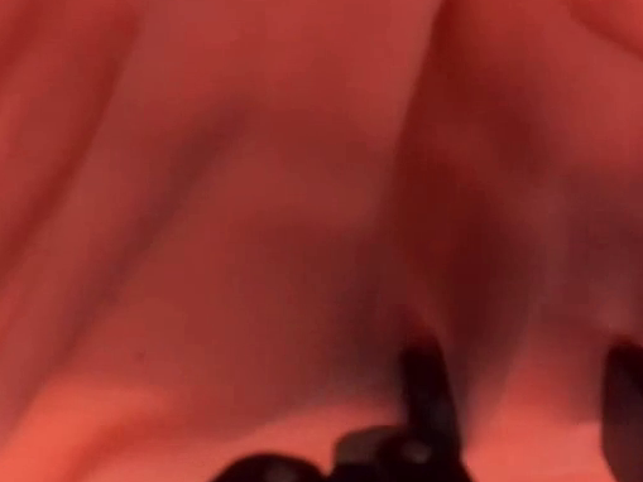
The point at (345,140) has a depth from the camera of 14 centimetres.
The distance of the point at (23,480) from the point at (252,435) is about 5 centimetres.
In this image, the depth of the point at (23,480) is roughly 17 centimetres.
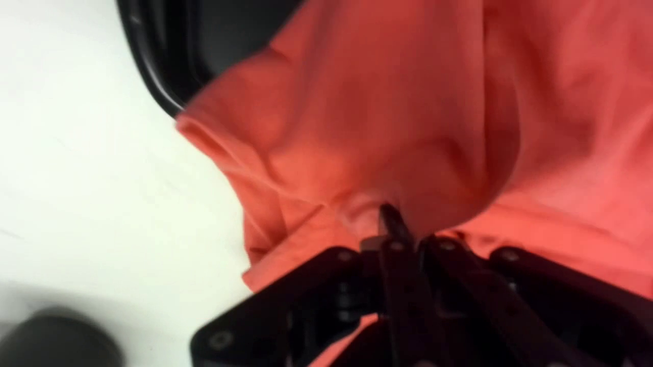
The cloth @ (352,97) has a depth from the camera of 18 centimetres.
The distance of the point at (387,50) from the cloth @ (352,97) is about 3 centimetres.
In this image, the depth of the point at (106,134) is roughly 25 centimetres.
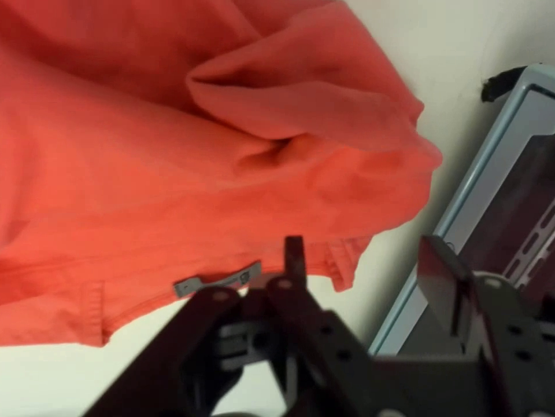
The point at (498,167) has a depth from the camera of 27 centimetres.
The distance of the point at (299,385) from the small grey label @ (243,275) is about 21 centimetres.
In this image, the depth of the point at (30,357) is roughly 31 centimetres.
